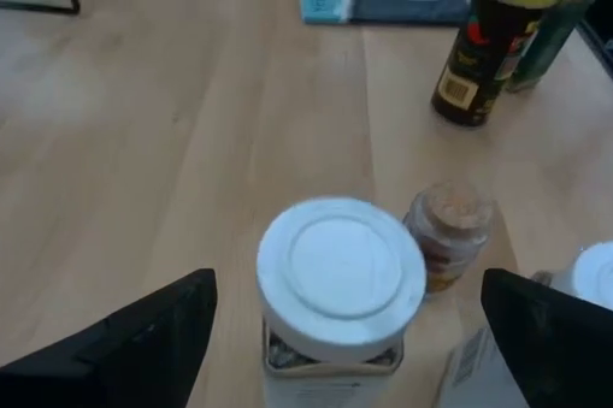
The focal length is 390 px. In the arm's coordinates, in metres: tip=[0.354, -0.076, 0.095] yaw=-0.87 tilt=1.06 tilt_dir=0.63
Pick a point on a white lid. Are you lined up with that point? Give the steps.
White lid: at (341, 266)
Where the gripper would land if lowered straight down: (352, 289)
Offset right in the image ~ -0.005 m
Offset up in the image ~ -0.001 m
Image right, in the arm's axes = (cos(yaw), sin(yaw)) = (cos(-0.87), sin(-0.87)) = (0.645, -0.764)
Image up, in the arm's axes = (-sin(yaw), cos(yaw)) = (0.764, 0.645)
Move = offset right * image right + offset up * image up = -0.005 * (0.645, -0.764) + (-0.001) * (0.764, 0.645) = (-0.004, 0.003) m
New position = tip + move = (0.354, -0.076) + (-0.004, 0.003) = (0.350, -0.073) m
Length of the move = sqrt((-0.004)**2 + 0.003**2) = 0.005 m
Lined up (within 0.02 m)? 0.005 < 0.02, so yes
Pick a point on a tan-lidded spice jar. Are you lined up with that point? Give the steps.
Tan-lidded spice jar: at (448, 220)
Where the gripper would land if lowered straight down: (352, 289)
Offset right in the image ~ 0.053 m
Offset up in the image ~ 0.056 m
Image right, in the arm's axes = (cos(yaw), sin(yaw)) = (cos(-0.87), sin(-0.87)) = (0.645, -0.764)
Image up, in the arm's axes = (-sin(yaw), cos(yaw)) = (0.764, 0.645)
Move = offset right * image right + offset up * image up = 0.053 * (0.645, -0.764) + 0.056 * (0.764, 0.645) = (0.077, -0.004) m
New position = tip + move = (0.354, -0.076) + (0.077, -0.004) = (0.431, -0.080) m
Length of the move = sqrt(0.077**2 + (-0.004)**2) = 0.077 m
Lined up (within 0.02 m)? 0.077 >= 0.02, so no
